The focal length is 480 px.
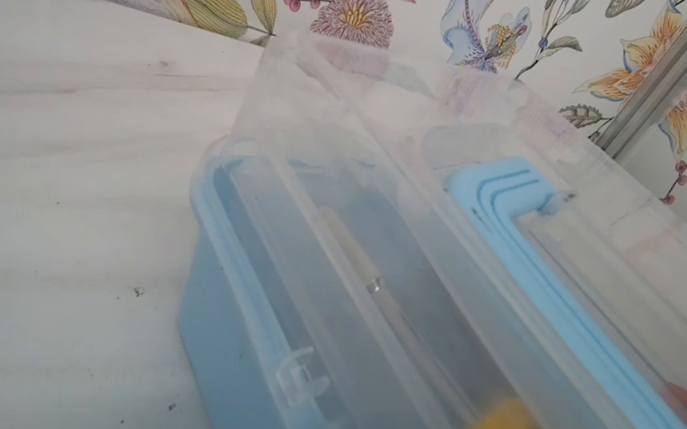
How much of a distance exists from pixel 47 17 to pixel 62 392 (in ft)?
0.894

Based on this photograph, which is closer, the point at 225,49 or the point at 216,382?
the point at 216,382

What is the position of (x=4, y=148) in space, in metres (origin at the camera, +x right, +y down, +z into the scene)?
(-0.166, -0.030, 0.241)

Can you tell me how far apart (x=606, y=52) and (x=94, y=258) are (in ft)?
2.183

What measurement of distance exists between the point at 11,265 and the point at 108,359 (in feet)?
0.185

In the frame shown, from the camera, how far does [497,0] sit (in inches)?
21.31

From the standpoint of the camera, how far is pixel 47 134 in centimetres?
26.1

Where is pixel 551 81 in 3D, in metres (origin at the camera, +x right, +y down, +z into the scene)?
(0.282, -0.169, 0.643)

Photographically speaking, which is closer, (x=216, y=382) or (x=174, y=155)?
(x=216, y=382)

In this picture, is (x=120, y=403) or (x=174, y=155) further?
(x=174, y=155)

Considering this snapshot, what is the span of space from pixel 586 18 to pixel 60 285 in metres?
0.628

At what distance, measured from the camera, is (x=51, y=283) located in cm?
20.1

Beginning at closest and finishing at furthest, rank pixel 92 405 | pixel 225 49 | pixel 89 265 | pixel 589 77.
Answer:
pixel 92 405, pixel 89 265, pixel 225 49, pixel 589 77

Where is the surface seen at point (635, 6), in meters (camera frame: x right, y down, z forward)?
(0.373, -0.248, 0.603)

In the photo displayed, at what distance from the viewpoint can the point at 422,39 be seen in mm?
547

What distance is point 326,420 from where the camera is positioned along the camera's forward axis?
113 millimetres

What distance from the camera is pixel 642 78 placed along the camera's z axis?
689 mm

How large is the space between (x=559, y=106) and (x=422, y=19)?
0.272m

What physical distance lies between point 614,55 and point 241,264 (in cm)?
67.3

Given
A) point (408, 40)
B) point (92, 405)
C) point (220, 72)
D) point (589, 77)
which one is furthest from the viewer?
point (589, 77)

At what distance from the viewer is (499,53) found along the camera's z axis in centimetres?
58.9

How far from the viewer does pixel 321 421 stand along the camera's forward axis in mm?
113

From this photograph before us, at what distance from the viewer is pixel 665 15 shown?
626mm
